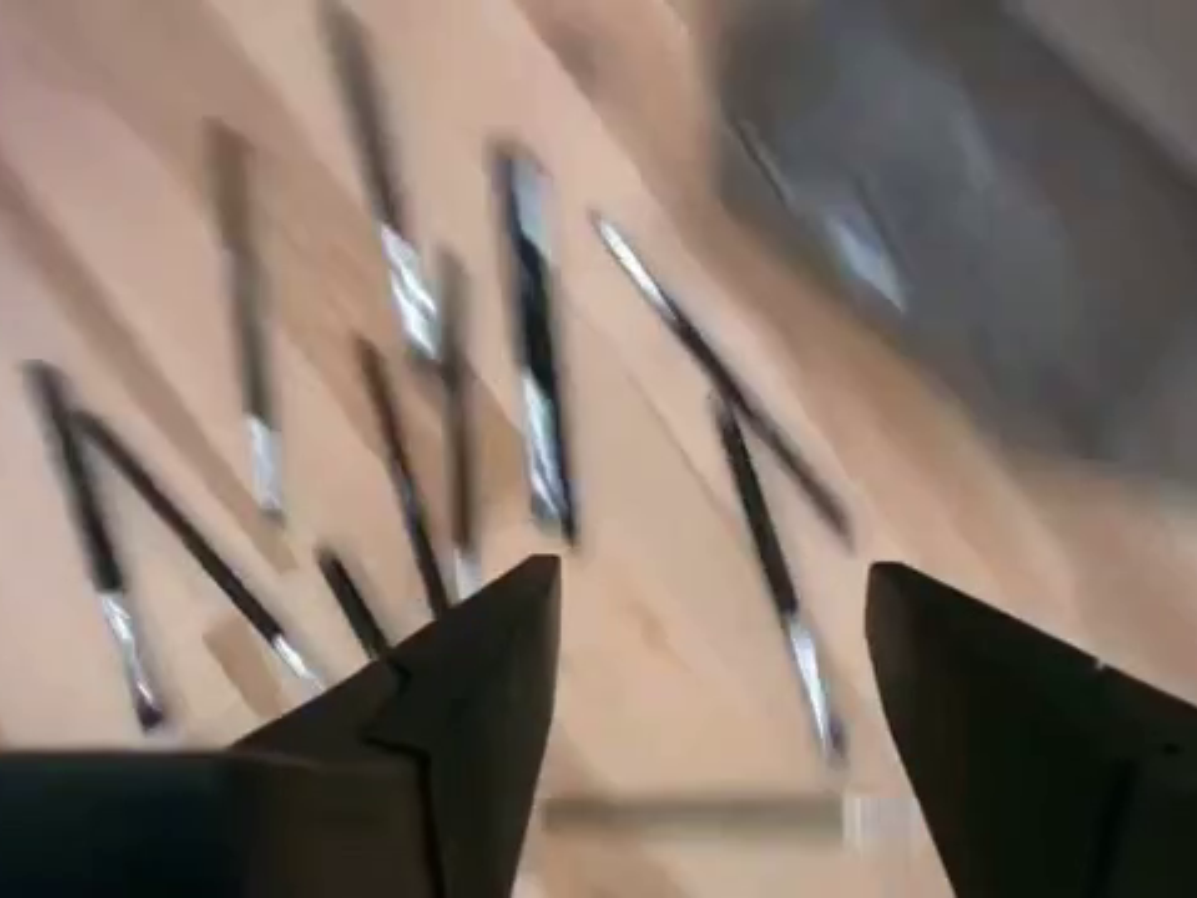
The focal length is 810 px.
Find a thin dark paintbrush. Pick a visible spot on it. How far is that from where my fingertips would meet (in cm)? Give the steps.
Where the fingertips would meet: at (719, 589), depth: about 10.9 cm
Thin dark paintbrush: at (46, 382), depth: about 28.0 cm
Forward = object depth - fingertip depth = 28.0 - 10.9 = 17.1 cm
Right of the fingertips: about -21.9 cm
Down from the fingertips: about -4.3 cm
Total distance = sqrt(forward^2 + right^2 + down^2) = sqrt(17.1^2 + (-21.9)^2 + (-4.3)^2) = 28.1 cm
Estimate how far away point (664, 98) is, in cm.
28.7
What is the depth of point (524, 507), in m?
0.28
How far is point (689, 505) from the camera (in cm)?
28.7
